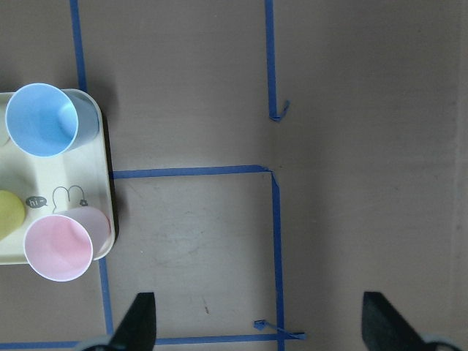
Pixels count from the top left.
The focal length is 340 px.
The approach-axis offset between the TCP and the blue cup at (49, 121) is 26.9 cm.
In tool coordinates, the vertical delta from the gripper's pointing axis to the tray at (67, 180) is 1.9 cm up.
The side offset from the fingertips to the blue cup at (49, 121) works out to 24.5 cm left.
The up/down offset of the blue cup at (49, 121) from the tool axis, in the gripper frame, is 9.7 cm up.
For the fingertips to be even with the tray, the arm must advance 29.1 cm.
Looking down the gripper's axis, the fingertips are behind the pale pink plastic cup at (62, 243) by 26.3 cm.
The lateral offset of the tray from the gripper fingertips is 23.7 cm left.
In this image, the pale pink plastic cup at (62, 243) sits on the gripper's left.
